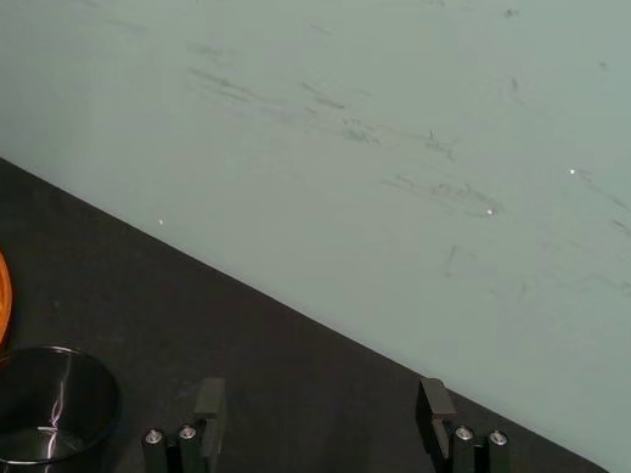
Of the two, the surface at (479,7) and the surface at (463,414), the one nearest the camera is the surface at (479,7).
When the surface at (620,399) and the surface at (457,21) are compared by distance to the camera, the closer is the surface at (457,21).
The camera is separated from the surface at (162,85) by 41.9 cm.
